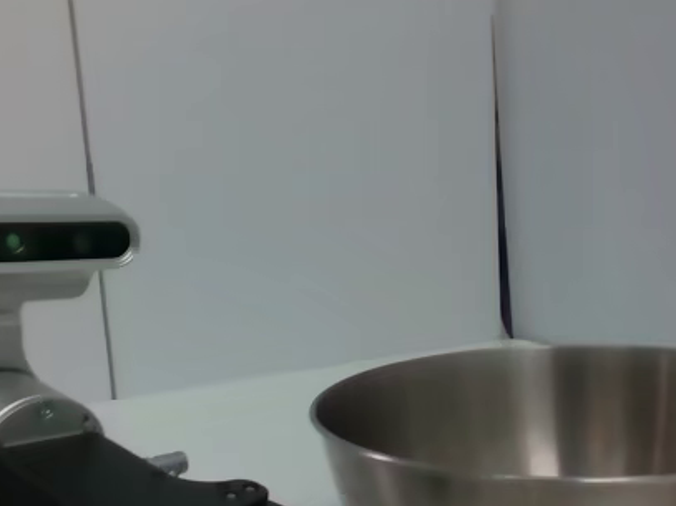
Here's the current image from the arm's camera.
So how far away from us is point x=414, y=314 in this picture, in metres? 1.017 m
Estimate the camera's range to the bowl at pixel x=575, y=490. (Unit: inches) 14.2 in
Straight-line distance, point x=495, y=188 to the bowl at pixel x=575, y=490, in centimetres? 70.8 cm
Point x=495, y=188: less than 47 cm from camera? no
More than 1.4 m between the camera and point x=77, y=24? no
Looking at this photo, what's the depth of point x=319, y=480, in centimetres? 64.3 cm
